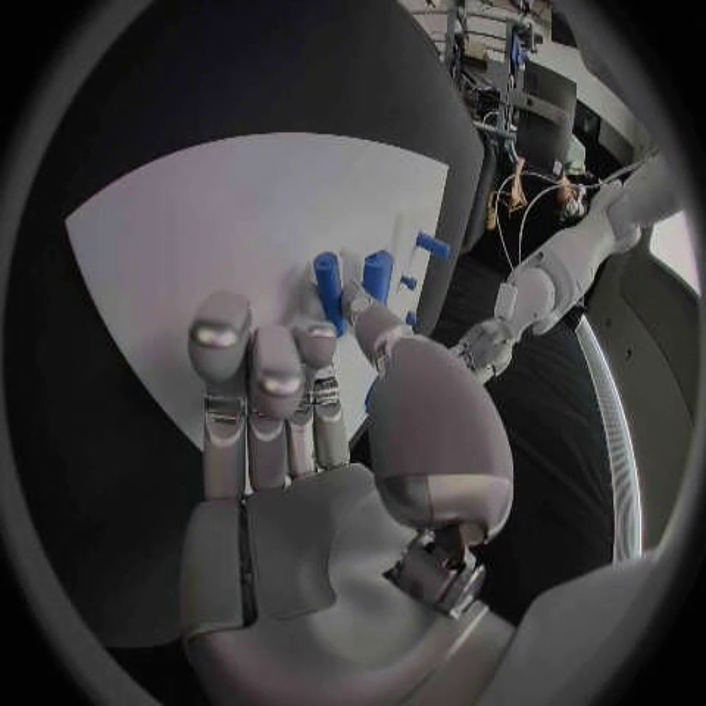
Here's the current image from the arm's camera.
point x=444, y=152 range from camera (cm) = 22.4
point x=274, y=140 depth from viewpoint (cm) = 7.6
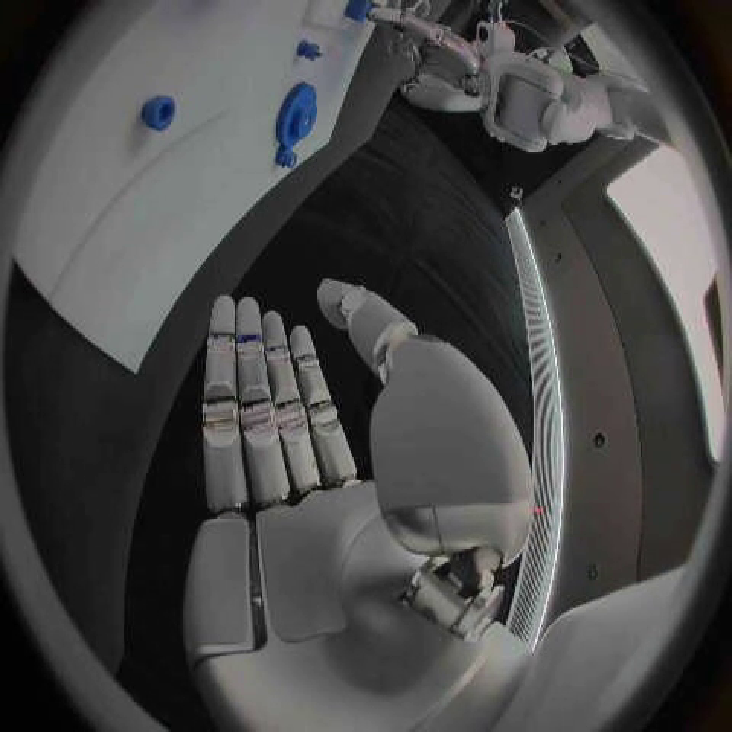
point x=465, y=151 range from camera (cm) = 180.9
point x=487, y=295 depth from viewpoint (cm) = 123.3
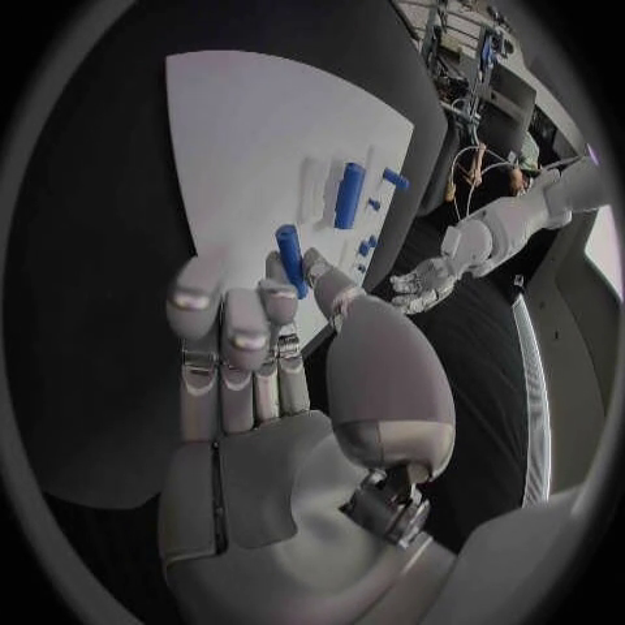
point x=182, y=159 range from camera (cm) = 7.8
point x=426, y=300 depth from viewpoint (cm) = 32.3
